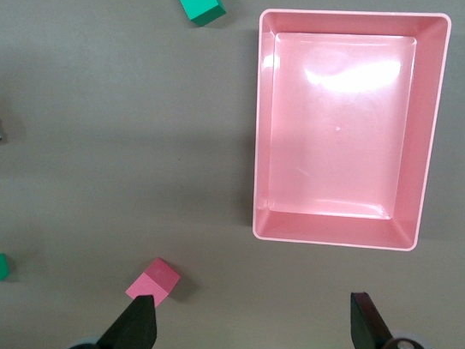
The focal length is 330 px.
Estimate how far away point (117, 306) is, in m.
0.686
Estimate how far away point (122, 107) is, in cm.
57.7
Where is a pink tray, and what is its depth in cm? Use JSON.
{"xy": [410, 141], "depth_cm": 51.0}
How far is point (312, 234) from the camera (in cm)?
51.9
